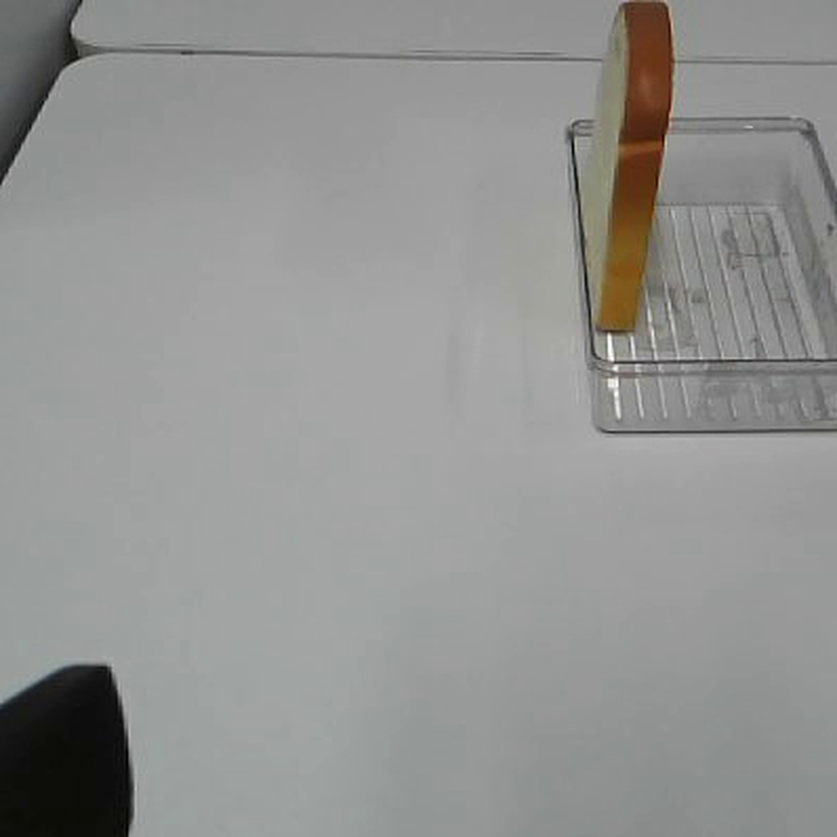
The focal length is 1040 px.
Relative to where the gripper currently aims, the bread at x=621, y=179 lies 46 mm right and 25 mm up.
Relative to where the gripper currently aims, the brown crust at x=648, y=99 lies 55 mm right and 58 mm up.
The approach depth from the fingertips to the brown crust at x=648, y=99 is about 362 mm.
